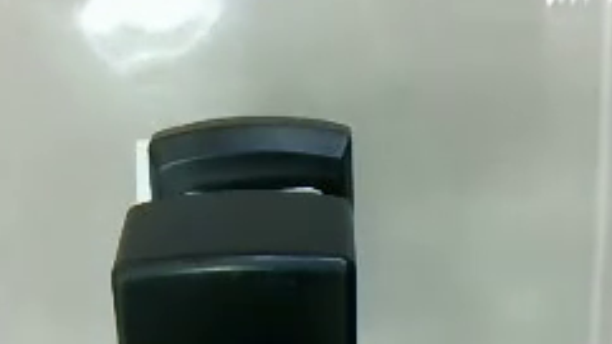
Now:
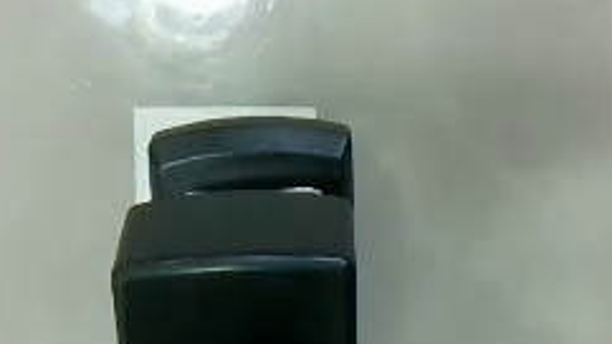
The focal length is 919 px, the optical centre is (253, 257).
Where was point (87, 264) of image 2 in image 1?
[95, 272]
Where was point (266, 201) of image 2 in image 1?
on the gripper
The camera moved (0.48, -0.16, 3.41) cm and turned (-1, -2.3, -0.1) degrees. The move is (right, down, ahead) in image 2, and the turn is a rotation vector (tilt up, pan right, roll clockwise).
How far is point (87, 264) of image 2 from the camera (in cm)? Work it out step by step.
In image 1: (95, 272)
Lens distortion: small
Corrected for the turn = (95, 272) rotated by (1, 2.3, 0.1) degrees = (133, 256)
Shift in x = 133 - 87 = 46 px
Pixels from centre = 133 - 253 = -120 px
Depth = (focal length × move right - pixels from centre × move ahead) / shift = (919 × 0.48 - (-120) × 3.41) / 46 = (441.12 - (-409.2)) / 46 = 850.32 / 46 = 18.5 cm
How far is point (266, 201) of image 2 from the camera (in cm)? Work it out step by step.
In image 1: it moves with the camera, so can't triangulate
Depth ≈ 10.3 cm
